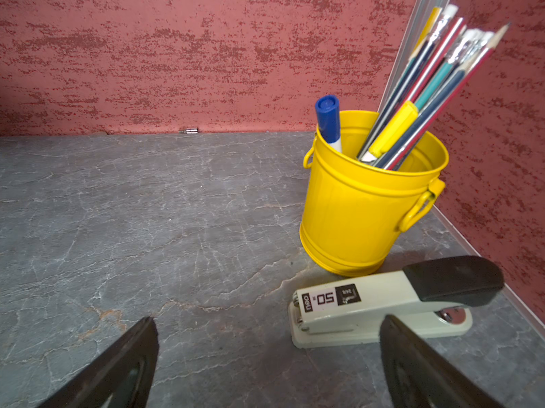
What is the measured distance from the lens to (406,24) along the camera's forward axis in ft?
1.252

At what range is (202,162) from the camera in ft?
1.126

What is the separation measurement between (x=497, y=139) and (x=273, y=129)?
334 mm

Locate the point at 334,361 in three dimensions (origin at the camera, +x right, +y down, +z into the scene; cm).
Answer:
(4.6, 11.0, 17.6)

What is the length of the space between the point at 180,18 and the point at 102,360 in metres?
0.406

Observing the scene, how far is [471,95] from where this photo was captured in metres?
0.315

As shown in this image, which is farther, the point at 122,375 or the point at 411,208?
the point at 411,208

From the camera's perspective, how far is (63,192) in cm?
27.9

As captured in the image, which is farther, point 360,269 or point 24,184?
point 24,184

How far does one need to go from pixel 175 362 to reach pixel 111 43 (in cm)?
41.3

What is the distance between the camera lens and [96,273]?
0.687ft

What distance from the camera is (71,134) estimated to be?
1.347ft

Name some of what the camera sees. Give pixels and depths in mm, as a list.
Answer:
- yellow cup [356,219]: 182 mm
- stapler [367,307]: 163 mm

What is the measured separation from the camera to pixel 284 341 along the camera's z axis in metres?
0.183

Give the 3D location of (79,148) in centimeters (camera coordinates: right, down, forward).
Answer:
(-30.1, -8.1, 34.7)

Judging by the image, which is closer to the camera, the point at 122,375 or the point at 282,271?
the point at 122,375

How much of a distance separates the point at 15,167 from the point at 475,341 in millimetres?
556

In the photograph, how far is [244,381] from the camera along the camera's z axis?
16.3 centimetres
